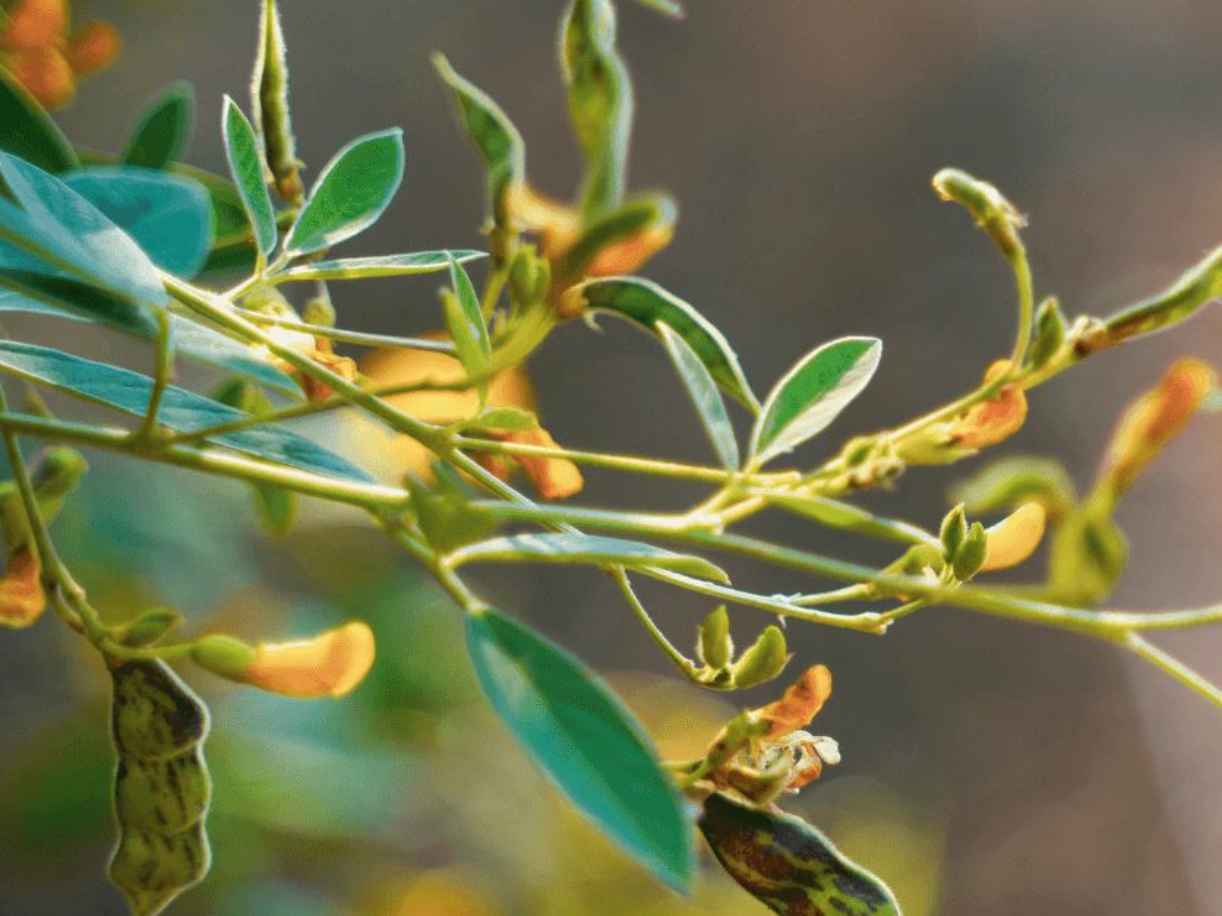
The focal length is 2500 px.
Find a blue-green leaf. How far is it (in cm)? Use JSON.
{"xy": [173, 406], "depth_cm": 30.6}
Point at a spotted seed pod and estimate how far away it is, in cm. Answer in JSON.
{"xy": [157, 789], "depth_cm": 30.9}
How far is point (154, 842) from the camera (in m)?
0.313
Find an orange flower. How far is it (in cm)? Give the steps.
Location: (294, 662)
Endpoints: (195, 662), (373, 662)
Size in pixels = 373 - 195 = 178 px
Actual size ≈ 2.2 cm
Distance = focal length × actual size / size in pixels = 2500 × 2.2 / 178 = 30.9 cm
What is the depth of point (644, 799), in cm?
26.2
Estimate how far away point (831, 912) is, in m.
0.292
